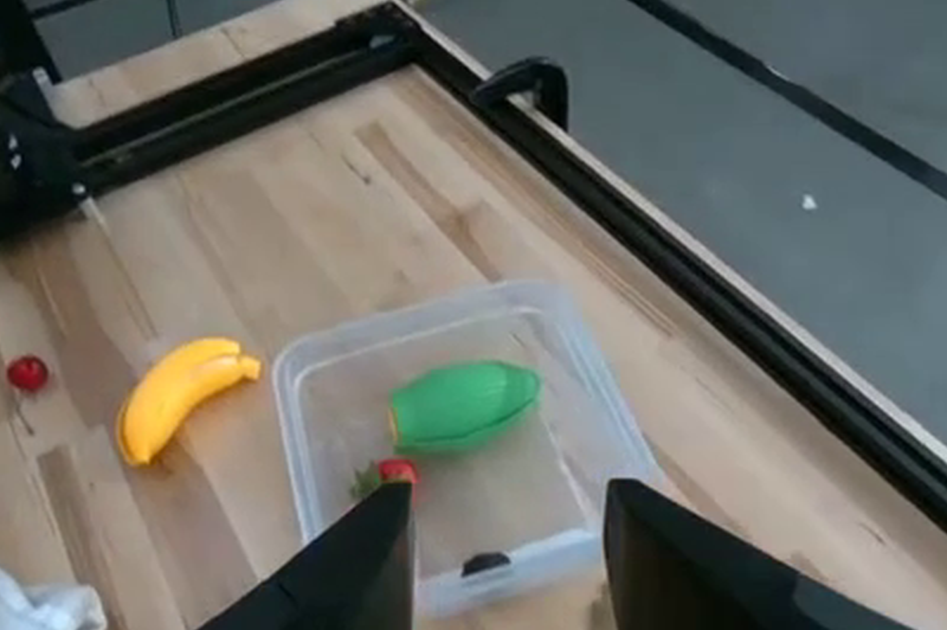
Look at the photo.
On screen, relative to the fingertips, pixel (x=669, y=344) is higher.
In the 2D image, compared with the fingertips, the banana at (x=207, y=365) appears higher.
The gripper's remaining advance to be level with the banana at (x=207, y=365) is 14.0 in.
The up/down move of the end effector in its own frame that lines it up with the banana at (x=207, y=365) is 4.1 in down.
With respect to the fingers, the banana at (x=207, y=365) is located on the left.
